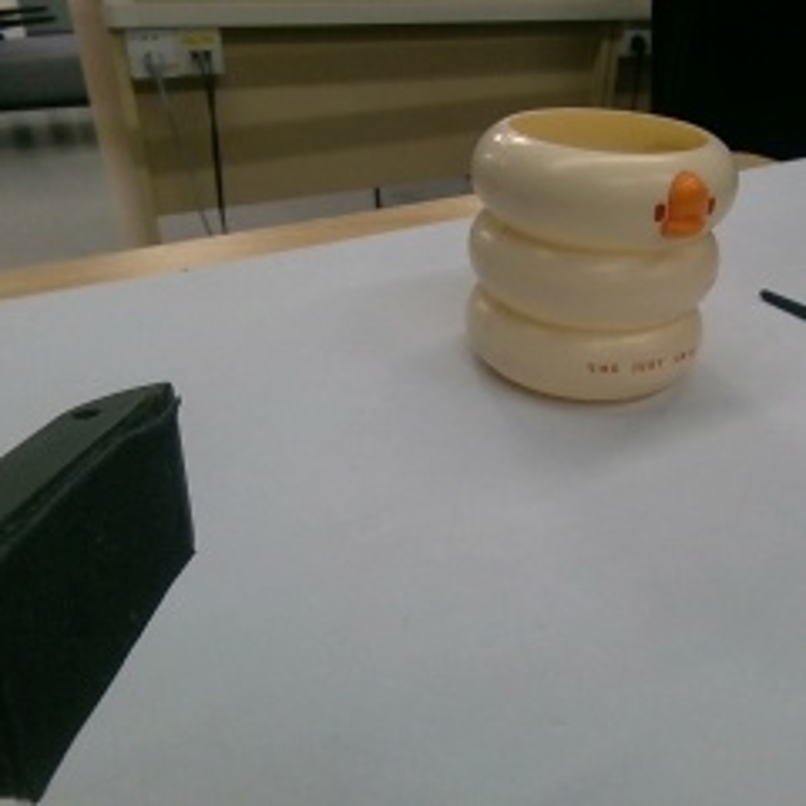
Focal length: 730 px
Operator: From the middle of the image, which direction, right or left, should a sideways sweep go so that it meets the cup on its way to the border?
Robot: Right
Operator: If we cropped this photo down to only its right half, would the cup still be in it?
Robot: Yes
